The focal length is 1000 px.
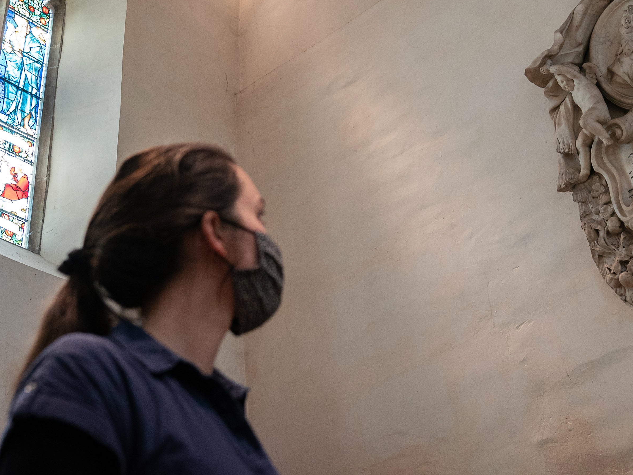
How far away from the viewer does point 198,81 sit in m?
8.08

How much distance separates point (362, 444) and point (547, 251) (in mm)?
1611

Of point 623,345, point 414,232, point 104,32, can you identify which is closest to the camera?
point 623,345

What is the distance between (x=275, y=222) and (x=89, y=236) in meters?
5.92

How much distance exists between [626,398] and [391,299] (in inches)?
67.6

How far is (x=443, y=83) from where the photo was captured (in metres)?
6.72

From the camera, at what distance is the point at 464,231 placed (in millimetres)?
6184

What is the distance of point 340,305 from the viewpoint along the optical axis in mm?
6684

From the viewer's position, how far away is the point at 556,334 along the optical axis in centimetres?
552

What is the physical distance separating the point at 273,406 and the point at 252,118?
256 cm

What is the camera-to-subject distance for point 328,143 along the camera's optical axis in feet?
24.2

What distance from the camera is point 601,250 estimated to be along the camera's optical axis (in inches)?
213

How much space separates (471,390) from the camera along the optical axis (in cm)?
574

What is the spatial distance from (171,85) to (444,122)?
7.71 feet

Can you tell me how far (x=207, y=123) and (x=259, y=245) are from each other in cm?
654

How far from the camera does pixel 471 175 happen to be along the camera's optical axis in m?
6.29

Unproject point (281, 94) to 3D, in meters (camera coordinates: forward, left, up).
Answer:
(8.00, 0.28, 1.15)

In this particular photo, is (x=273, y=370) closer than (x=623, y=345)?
No

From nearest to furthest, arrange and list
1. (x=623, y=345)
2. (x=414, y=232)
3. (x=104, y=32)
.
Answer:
(x=623, y=345) < (x=414, y=232) < (x=104, y=32)

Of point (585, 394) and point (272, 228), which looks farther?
point (272, 228)

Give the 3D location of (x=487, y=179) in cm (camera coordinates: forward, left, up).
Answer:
(620, -106, 36)

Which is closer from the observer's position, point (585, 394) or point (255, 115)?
point (585, 394)

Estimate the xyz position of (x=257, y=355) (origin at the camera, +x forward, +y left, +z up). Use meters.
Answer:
(7.11, 0.42, -0.83)
